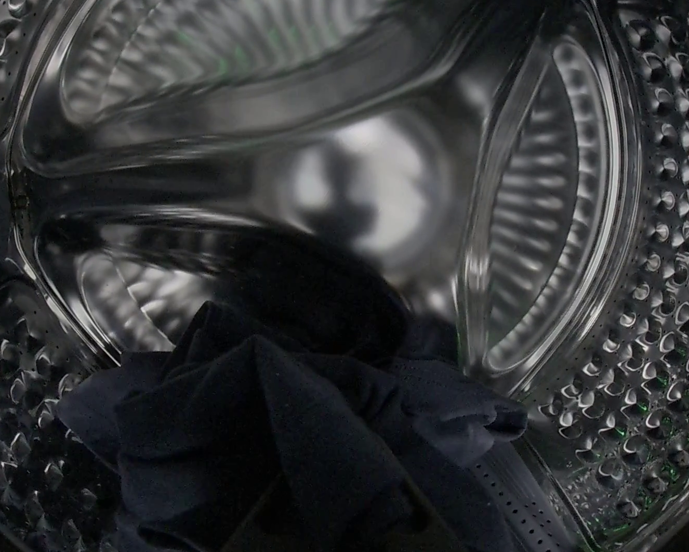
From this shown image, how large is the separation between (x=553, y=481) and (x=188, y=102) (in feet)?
1.21

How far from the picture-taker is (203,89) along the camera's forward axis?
0.10 metres

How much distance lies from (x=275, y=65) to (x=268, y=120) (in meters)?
0.03

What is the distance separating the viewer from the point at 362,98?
4.15 inches

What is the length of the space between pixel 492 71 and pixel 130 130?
0.19 meters

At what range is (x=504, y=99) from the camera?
11.3 cm

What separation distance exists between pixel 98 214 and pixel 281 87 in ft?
0.41

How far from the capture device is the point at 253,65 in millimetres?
102

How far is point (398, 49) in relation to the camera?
9.9cm

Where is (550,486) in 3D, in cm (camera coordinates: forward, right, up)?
(15.7, 18.0, -17.7)

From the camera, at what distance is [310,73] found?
0.10 meters

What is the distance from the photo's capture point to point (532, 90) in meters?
0.12

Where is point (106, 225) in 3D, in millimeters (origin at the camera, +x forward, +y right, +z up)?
(127, -141, 32)

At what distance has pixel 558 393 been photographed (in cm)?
20.4

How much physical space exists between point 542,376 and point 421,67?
0.28 metres

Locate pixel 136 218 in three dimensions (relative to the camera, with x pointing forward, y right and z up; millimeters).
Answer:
(126, -116, 34)

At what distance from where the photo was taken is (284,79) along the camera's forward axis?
4.05 inches

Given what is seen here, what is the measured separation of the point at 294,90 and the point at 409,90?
0.05m
